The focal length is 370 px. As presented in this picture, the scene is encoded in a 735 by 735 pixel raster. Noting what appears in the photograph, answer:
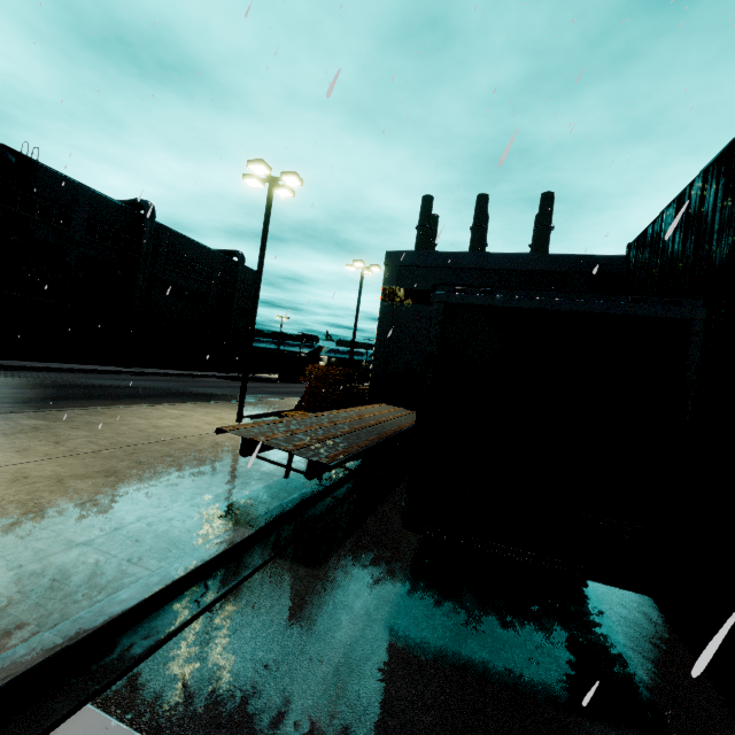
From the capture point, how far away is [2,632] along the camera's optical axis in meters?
3.22

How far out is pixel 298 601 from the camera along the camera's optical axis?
15.1 feet

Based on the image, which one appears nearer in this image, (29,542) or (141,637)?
(141,637)

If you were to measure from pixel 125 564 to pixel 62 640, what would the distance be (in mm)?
1273

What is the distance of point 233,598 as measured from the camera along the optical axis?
4492 millimetres

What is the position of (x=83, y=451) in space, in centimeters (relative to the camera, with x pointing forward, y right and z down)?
(841, -651, 193)

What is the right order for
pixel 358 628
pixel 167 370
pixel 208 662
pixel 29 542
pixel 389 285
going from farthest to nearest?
pixel 167 370 > pixel 389 285 > pixel 29 542 > pixel 358 628 > pixel 208 662

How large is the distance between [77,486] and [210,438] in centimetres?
495

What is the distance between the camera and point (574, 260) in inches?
826

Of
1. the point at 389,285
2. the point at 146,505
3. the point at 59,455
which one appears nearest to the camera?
the point at 146,505

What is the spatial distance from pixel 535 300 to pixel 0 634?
587 cm

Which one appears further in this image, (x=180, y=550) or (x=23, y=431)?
(x=23, y=431)

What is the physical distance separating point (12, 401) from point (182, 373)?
2325cm

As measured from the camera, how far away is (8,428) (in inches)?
372

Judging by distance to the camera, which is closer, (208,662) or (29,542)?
(208,662)

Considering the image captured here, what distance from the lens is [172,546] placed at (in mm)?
5000

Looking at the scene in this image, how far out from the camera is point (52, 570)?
4.16 metres

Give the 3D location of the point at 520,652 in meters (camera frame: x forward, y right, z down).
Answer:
(4.23, 1.76, 3.28)

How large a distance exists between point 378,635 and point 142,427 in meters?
10.3

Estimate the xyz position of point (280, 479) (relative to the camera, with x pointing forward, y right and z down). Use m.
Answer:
(8.40, -1.98, 2.56)

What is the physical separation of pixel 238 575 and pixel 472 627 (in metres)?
3.06

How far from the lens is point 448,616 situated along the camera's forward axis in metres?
4.71

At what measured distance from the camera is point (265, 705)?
10.4ft
